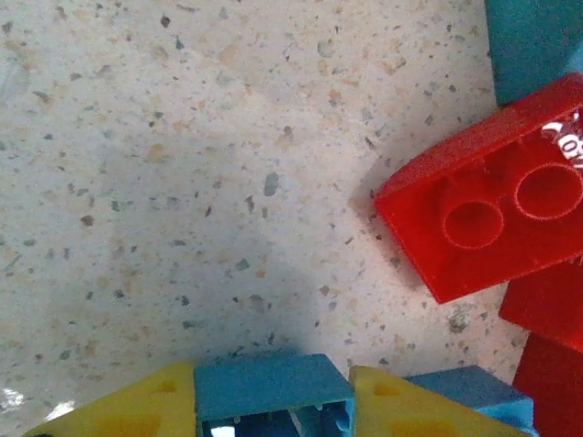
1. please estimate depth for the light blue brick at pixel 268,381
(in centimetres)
Looks like 8.7 centimetres.
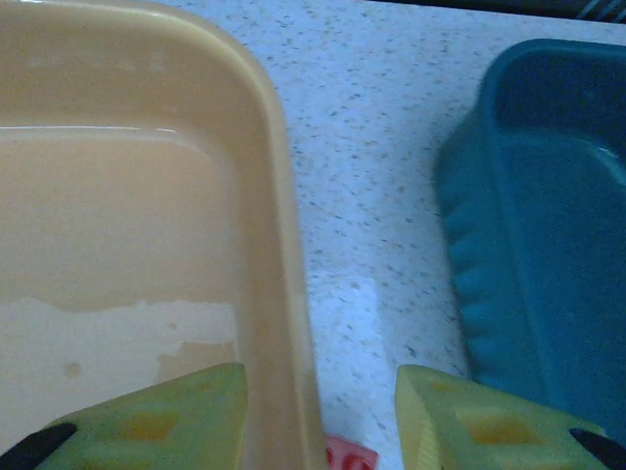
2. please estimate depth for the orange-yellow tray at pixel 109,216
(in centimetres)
Looks like 17.8 centimetres.
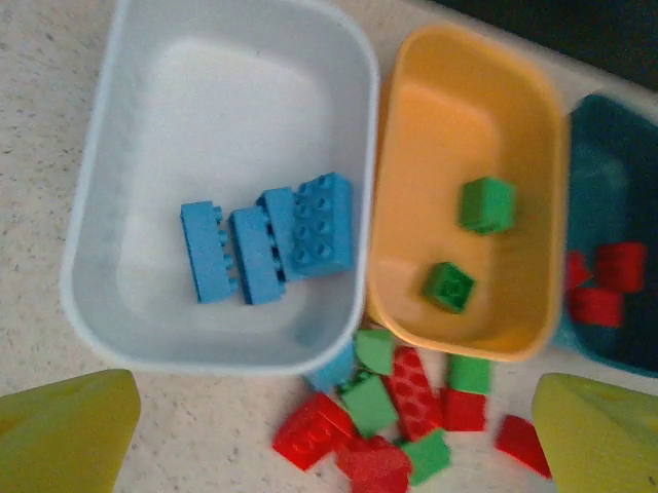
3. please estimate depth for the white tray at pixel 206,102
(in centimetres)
Looks like 29.2 centimetres.
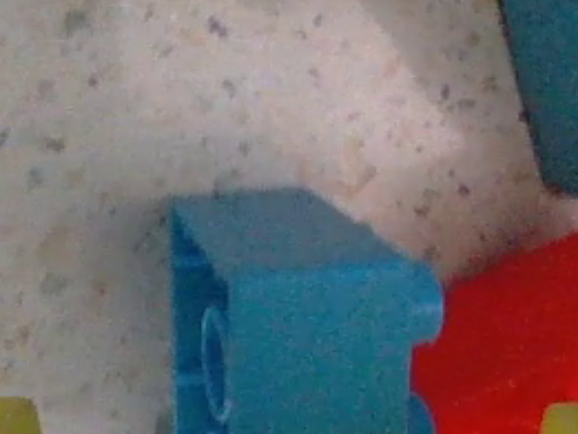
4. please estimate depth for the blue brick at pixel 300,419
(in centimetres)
Looks like 8.9 centimetres.
